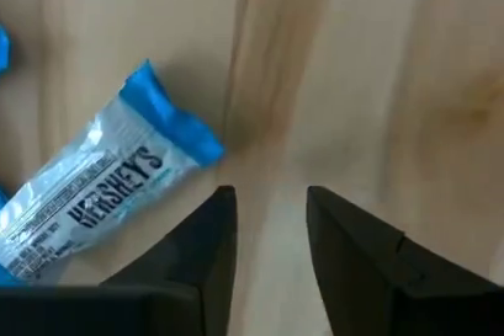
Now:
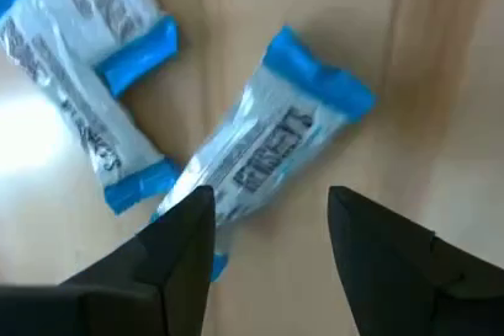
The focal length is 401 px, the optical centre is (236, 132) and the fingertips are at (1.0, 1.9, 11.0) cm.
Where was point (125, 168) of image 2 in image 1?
out of view
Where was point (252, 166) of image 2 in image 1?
[91, 202]
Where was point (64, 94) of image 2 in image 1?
out of view
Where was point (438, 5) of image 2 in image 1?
[272, 55]
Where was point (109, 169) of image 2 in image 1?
out of view
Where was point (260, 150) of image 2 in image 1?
[103, 186]
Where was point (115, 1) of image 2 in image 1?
out of view
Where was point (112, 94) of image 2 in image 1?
out of view
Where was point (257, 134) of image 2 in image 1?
[102, 168]
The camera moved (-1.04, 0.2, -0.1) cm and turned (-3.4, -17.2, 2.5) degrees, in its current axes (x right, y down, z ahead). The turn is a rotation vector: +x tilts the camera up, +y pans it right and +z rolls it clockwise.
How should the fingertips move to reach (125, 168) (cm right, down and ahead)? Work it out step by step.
Match in image 1: out of view, so can't triangulate
Estimated depth ≈ 14.7 cm
Right of the camera = (x − centre x) × depth ÷ focal length = (125 − 236) × 14.7 ÷ 401 = -4.1 cm
Down from the camera = (y − centre y) × depth ÷ focal length = (168 − 132) × 14.7 ÷ 401 = 1.3 cm
Offset = (right, down, depth) − fingertips = (-4.1, 1.3, 14.7) − (1.0, 1.9, 11.0) = (-5.1, -0.6, 3.7) cm
If I closed now, would that point be between the fingertips? no
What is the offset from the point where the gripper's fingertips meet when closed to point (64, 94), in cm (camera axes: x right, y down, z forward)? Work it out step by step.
Match in image 1: out of view, so can't triangulate
Estimated depth ≈ 14.0 cm
Right of the camera = (x − centre x) × depth ÷ focal length = (64 − 236) × 14.0 ÷ 401 = -6.0 cm
Down from the camera = (y − centre y) × depth ÷ focal length = (94 − 132) × 14.0 ÷ 401 = -1.3 cm
Offset = (right, down, depth) − fingertips = (-6.0, -1.3, 14.0) − (1.0, 1.9, 11.0) = (-7.0, -3.2, 3.0) cm
If I closed now, would that point be between the fingertips? no
